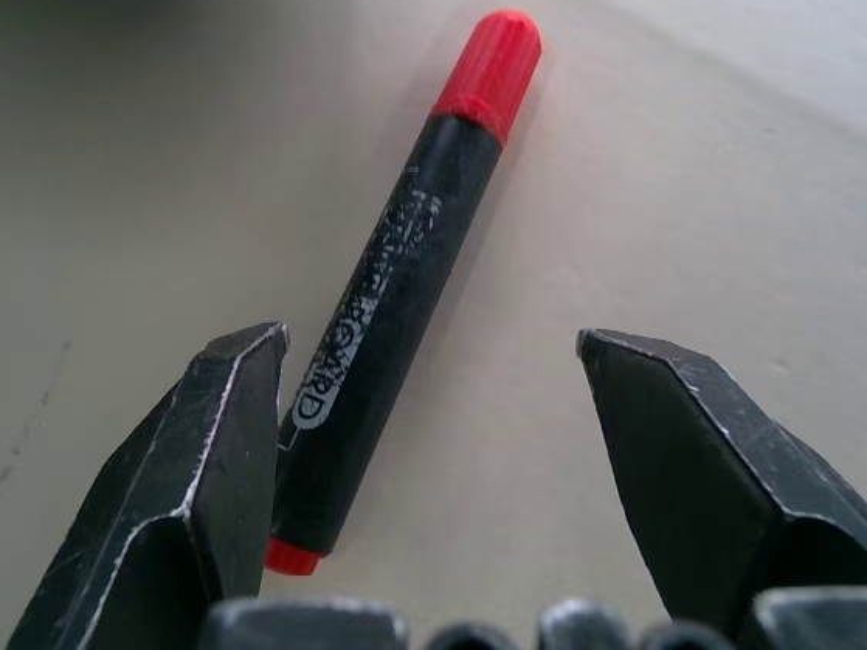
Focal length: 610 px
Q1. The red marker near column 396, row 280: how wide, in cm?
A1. 1.8

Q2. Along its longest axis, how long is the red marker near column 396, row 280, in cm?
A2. 13.4

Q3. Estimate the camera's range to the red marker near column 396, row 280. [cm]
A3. 12.7

